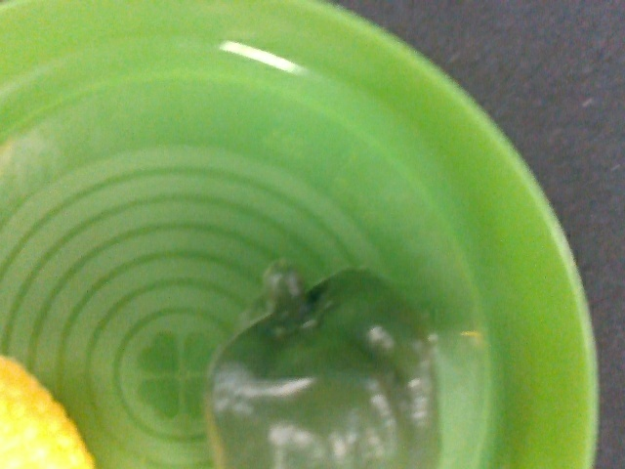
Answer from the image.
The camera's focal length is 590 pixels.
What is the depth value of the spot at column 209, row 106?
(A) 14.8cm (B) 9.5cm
(A)
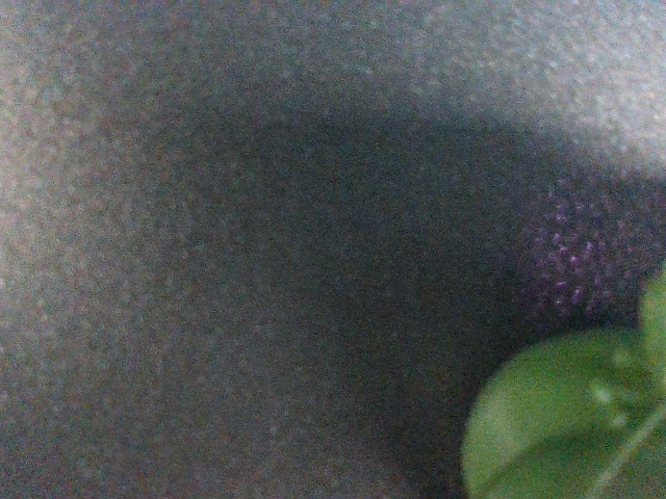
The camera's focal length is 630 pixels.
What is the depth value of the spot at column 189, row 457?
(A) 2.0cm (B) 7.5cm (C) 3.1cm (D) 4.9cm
(B)
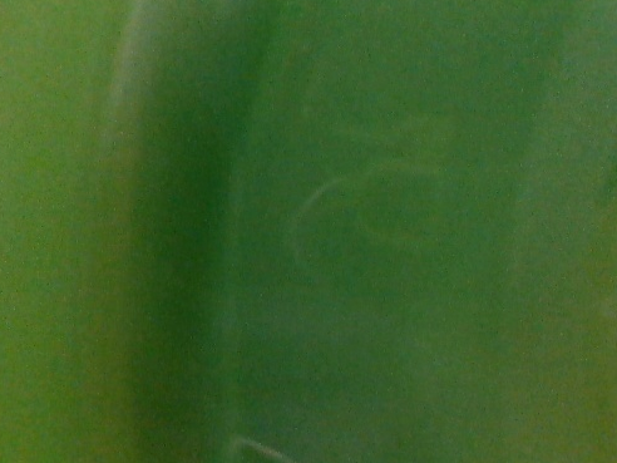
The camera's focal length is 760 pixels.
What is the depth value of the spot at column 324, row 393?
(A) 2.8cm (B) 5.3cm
(B)
